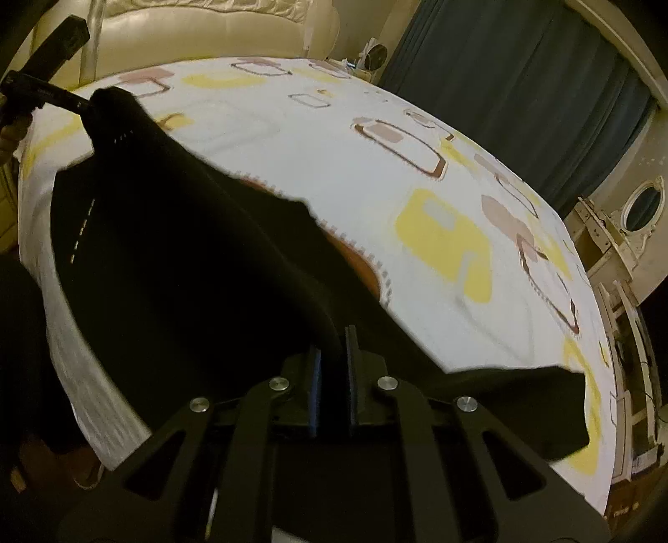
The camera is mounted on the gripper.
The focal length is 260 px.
Query: I want to know how far the surface at (236, 182) is from the camera. In millimetres, please. Just the number.
Result: 247
Query: Can you tell me whether the surface at (121, 342) or the surface at (489, 332) is closer to the camera?
Result: surface at (121, 342)
Query: When you look at this photo, can you tell me which of the two, the surface at (239, 177) or the surface at (151, 381), is positioned farther away from the camera that took it?
Result: surface at (239, 177)
